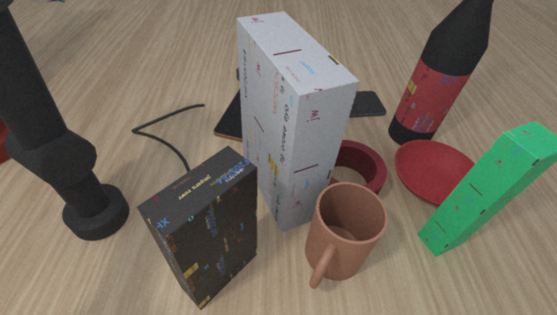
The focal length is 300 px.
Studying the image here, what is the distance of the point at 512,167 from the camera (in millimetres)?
271

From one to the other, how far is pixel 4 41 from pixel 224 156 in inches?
7.14

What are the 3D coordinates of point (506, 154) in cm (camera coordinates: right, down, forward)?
(21.0, -0.3, 27.2)

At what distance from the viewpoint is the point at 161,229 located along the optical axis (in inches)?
8.19

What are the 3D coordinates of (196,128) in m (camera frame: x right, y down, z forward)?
(-0.148, -0.053, 0.535)

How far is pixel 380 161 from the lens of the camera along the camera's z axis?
439 millimetres

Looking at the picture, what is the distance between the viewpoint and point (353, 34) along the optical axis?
0.822 metres

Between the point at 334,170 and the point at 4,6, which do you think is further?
the point at 334,170

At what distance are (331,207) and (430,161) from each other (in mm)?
237

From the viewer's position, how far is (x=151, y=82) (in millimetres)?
620

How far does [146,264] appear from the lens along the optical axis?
36.7 cm

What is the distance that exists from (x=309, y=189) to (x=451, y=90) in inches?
10.68

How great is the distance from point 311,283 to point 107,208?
10.61 inches

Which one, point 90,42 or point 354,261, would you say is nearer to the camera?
point 354,261

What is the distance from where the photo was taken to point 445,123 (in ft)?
1.916

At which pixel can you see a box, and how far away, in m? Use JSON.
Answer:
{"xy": [207, 224], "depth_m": 0.238}

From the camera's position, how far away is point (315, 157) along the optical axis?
1.009 feet

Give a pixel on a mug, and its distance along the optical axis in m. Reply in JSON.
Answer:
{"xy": [348, 222], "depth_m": 0.394}

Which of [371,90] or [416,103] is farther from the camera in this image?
[371,90]
